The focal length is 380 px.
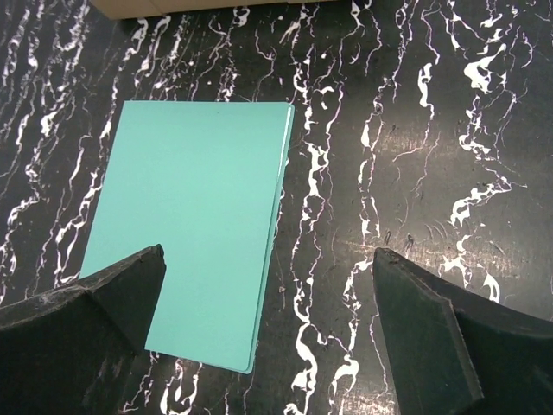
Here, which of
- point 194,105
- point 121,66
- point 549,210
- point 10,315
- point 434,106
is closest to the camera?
point 10,315

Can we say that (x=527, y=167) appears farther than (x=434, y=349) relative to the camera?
Yes

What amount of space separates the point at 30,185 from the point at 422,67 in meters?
0.566

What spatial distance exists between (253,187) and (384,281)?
31.3 centimetres

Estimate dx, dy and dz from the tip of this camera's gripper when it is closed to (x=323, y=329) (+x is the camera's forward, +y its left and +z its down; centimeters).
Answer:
(22.1, -5.1, 10.3)

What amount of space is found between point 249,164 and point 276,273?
0.434 ft

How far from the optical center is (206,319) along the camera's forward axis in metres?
0.412

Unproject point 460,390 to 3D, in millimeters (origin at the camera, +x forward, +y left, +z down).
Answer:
(75, -38, 38)

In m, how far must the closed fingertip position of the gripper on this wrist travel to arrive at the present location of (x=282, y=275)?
0.256

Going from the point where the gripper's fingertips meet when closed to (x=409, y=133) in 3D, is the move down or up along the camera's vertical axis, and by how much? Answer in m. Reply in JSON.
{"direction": "up", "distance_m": 0.097}

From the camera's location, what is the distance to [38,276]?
1.691ft

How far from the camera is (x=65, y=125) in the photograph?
22.68 inches

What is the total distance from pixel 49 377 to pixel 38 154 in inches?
23.89

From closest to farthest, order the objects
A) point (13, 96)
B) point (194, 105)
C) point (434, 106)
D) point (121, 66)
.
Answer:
1. point (434, 106)
2. point (194, 105)
3. point (121, 66)
4. point (13, 96)

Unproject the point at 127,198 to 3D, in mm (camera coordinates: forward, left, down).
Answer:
(492, 194, -12)

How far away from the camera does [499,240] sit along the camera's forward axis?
33.8cm

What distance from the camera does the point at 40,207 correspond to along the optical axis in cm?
54.9

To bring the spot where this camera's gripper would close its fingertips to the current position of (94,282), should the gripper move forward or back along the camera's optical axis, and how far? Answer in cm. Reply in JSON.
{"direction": "back", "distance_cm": 4.5}

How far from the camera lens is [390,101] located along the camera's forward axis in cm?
41.0

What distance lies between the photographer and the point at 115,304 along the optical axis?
0.350ft

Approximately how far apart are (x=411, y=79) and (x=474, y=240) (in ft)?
0.613

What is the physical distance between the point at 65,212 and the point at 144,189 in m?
0.137

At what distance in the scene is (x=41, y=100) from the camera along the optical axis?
0.612 meters

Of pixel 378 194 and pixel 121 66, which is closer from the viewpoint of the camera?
pixel 378 194

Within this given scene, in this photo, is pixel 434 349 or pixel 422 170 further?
pixel 422 170

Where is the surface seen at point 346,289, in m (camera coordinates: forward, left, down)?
(0.373, -0.071, 0.082)

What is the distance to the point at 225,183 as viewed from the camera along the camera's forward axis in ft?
1.470
